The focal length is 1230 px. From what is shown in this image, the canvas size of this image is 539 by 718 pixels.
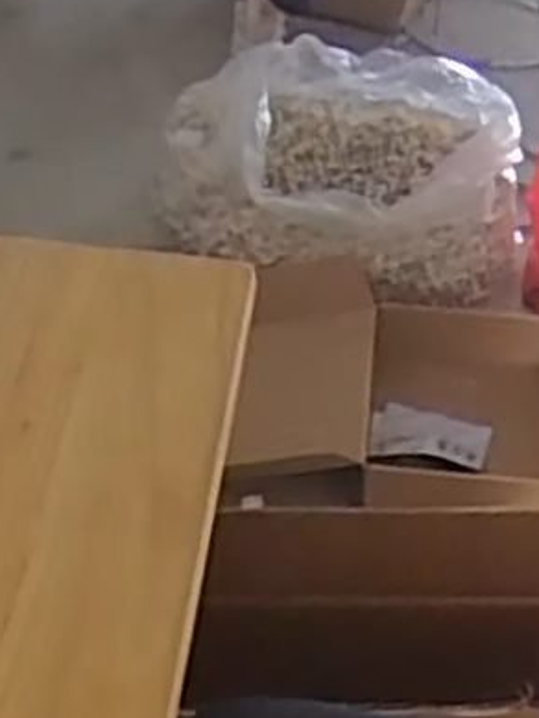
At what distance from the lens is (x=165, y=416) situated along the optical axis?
71.4cm

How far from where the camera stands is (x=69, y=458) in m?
0.689

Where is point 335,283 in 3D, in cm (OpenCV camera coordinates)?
(8.4, -9.5, 157.7)

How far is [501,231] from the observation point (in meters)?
1.646

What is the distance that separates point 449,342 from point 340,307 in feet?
0.493

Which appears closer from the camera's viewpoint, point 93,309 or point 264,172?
point 93,309

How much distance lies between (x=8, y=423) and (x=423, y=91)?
1.175 metres

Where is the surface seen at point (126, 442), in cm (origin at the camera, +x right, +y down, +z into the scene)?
(-8.0, 4.7, 69.9)

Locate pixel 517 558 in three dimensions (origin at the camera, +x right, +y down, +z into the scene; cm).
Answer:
(17.8, 14.2, 86.2)

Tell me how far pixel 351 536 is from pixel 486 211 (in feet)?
2.850

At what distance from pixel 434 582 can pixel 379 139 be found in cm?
92.8

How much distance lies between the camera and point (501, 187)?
165.7 cm

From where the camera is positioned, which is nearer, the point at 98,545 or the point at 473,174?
the point at 98,545

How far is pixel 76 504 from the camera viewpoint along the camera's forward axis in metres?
0.666

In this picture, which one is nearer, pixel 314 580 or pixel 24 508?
pixel 24 508

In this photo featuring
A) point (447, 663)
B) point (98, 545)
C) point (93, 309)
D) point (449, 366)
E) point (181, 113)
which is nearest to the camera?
point (98, 545)

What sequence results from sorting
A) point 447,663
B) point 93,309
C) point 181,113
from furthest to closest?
point 181,113 → point 447,663 → point 93,309

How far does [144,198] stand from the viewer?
5.890ft

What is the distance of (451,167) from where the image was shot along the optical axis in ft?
5.110

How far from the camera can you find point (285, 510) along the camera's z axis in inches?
32.90

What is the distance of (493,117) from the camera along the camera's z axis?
1.640 meters

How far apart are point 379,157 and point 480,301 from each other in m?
0.234

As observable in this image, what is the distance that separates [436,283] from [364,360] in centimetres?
16.0
